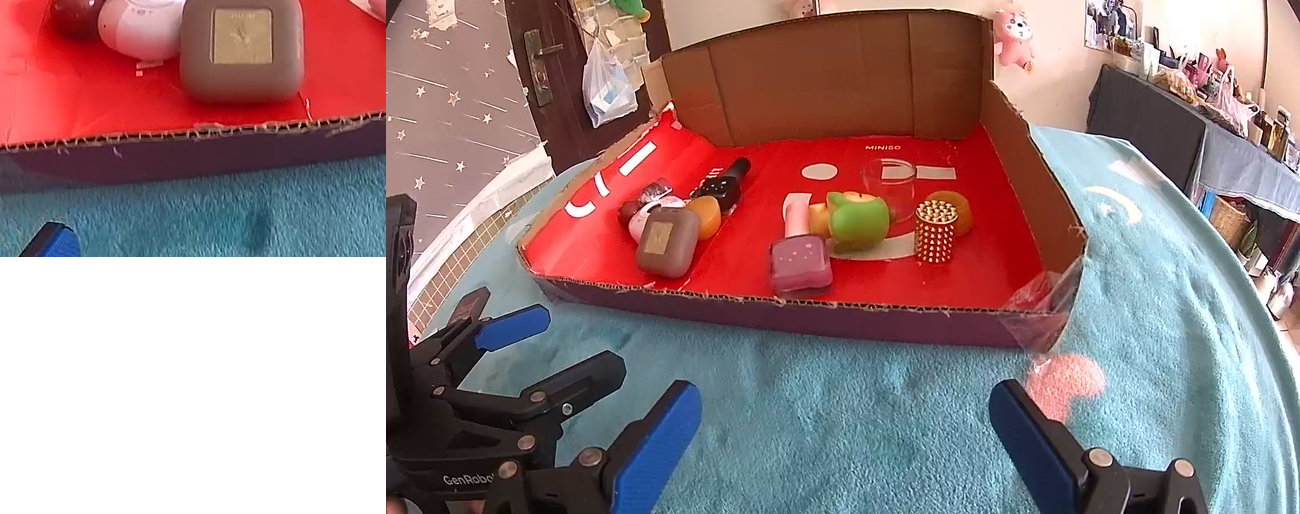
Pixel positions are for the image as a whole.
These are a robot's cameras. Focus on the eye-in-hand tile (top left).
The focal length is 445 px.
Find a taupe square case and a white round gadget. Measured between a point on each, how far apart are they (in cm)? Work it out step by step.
Taupe square case: at (242, 43), depth ≈ 17.1 cm
White round gadget: at (149, 14), depth ≈ 18.3 cm
Gap in the image plane ≈ 4.3 cm
Depth gap = 18.3 − 17.1 = 1.2 cm
Straight-line distance = √(gap in the image plane² + depth gap²) = √(4.3² + 1.2²) = 4.5 cm
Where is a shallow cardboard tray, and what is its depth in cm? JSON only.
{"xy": [192, 140], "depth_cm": 12.2}
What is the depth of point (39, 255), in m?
0.09
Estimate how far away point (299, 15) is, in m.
0.18
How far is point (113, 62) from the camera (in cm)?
19.4
